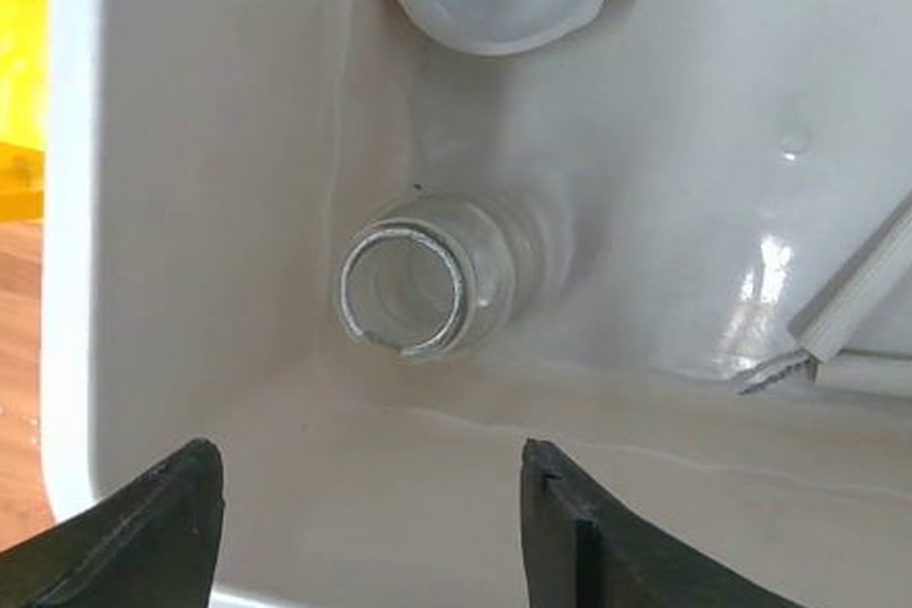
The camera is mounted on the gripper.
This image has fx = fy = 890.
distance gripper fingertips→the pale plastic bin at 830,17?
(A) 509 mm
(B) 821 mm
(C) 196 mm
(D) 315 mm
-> (C) 196 mm
